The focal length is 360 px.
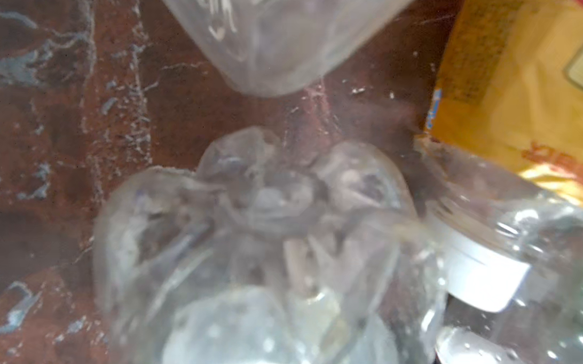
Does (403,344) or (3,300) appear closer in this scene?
(403,344)

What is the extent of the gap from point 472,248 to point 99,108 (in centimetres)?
11.0

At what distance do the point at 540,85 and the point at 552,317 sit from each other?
0.073 metres

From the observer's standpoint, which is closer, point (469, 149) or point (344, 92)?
point (469, 149)

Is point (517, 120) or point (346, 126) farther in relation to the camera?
point (346, 126)

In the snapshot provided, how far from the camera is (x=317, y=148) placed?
123 mm

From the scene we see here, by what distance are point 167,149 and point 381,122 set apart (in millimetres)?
73

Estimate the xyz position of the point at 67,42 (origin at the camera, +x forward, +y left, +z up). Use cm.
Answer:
(8.9, 5.9, 3.4)

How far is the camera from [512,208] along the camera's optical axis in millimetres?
94

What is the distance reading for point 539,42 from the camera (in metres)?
0.081

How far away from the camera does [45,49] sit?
0.088 meters

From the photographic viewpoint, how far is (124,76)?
0.317 feet

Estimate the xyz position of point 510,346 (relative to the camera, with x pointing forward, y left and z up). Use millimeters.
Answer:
(126, -70, -49)

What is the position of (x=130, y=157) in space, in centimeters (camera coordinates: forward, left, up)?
(10.5, 4.8, 0.7)

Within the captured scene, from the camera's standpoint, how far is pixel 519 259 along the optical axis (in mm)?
105

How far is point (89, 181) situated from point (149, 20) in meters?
0.047

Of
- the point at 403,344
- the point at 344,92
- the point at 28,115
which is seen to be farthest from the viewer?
the point at 344,92

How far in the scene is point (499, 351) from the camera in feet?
0.421

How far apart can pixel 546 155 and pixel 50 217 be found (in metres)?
0.130

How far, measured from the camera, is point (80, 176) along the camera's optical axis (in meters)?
0.102

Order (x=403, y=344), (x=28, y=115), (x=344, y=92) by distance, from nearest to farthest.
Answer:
(x=403, y=344) → (x=28, y=115) → (x=344, y=92)

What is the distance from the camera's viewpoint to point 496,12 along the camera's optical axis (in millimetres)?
90

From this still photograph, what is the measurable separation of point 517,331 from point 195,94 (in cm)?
12.5
